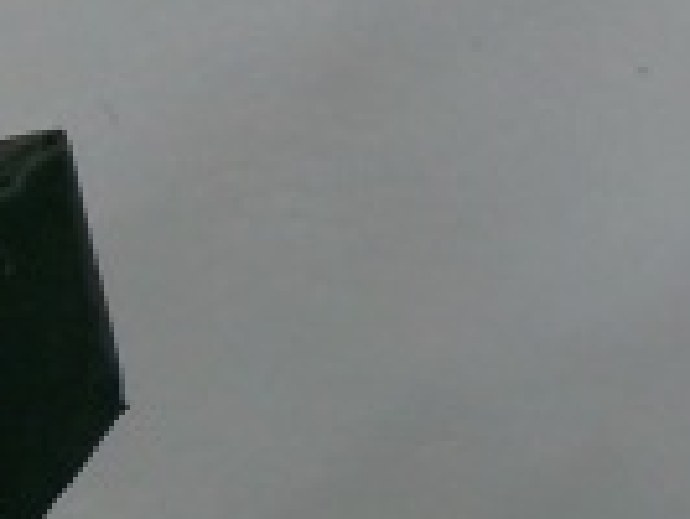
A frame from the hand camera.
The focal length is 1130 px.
### Estimate depth: the spot at (521, 184). Give it in centimeters. Number only.
18.2

### How far into the scene is the spot at (428, 386), counting from the camera in centimeters? Number only.
16.8

### Estimate the camera's range to the spot at (303, 132). Give it in centimeters. Number only.
19.1

### the camera and the spot at (531, 417) more than 11 centimetres apart?
Yes

### From where this photo was taken, how far away is the spot at (687, 75) in centimeters? Number only.
18.7

### What is the distance between the camera and the spot at (376, 241) in centimeters? Number only.
18.1

